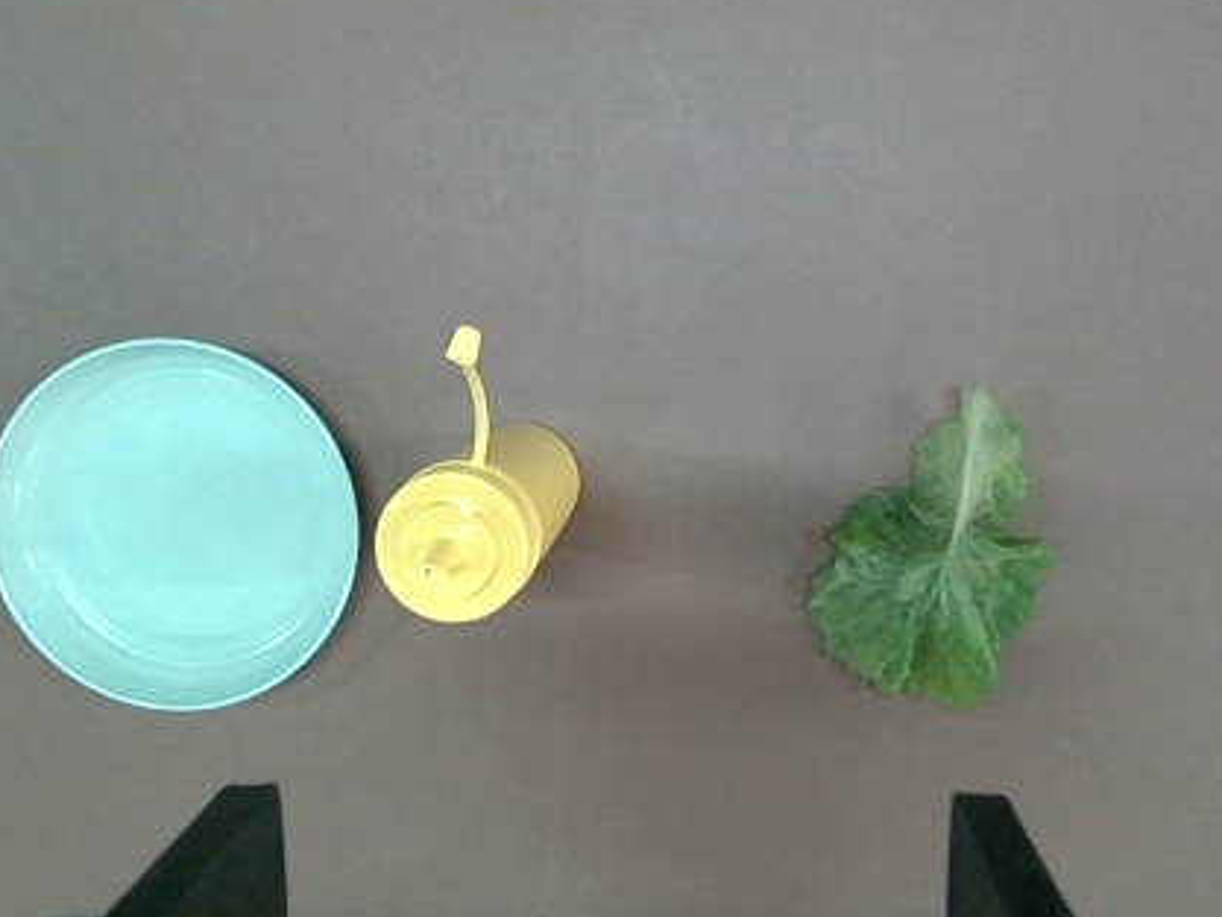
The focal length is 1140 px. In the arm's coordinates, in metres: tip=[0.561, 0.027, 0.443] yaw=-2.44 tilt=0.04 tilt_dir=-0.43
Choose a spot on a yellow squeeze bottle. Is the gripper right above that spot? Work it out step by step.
Yellow squeeze bottle: pixel (476, 520)
Spot straight below the gripper: (690, 458)
Offset right in the image ~ -0.080 m
Offset up in the image ~ -0.003 m
Image right, in the arm's axes = (cos(yaw), sin(yaw)) = (cos(-2.44), sin(-2.44)) = (-0.764, -0.645)
Image up, in the arm's axes = (-sin(yaw), cos(yaw)) = (0.645, -0.764)
Move = offset right * image right + offset up * image up = -0.080 * (-0.764, -0.645) + (-0.003) * (0.645, -0.764) = (0.059, 0.054) m
New position = tip + move = (0.561, 0.027) + (0.059, 0.054) = (0.620, 0.081) m
Length of the move = sqrt(0.059**2 + 0.054**2) = 0.080 m
Lined up (within 0.02 m)? 0.080 >= 0.02, so no
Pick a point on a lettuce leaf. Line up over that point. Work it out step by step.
Lettuce leaf: pixel (924, 581)
Spot straight below the gripper: (690, 458)
Offset right in the image ~ 0.122 m
Offset up in the image ~ -0.065 m
Image right, in the arm's axes = (cos(yaw), sin(yaw)) = (cos(-2.44), sin(-2.44)) = (-0.764, -0.645)
Image up, in the arm's axes = (-sin(yaw), cos(yaw)) = (0.645, -0.764)
Move = offset right * image right + offset up * image up = 0.122 * (-0.764, -0.645) + (-0.065) * (0.645, -0.764) = (-0.135, -0.029) m
New position = tip + move = (0.561, 0.027) + (-0.135, -0.029) = (0.426, -0.002) m
Length of the move = sqrt((-0.135)**2 + (-0.029)**2) = 0.138 m
Lined up to begin with (within 0.02 m)? 0.138 >= 0.02, so no
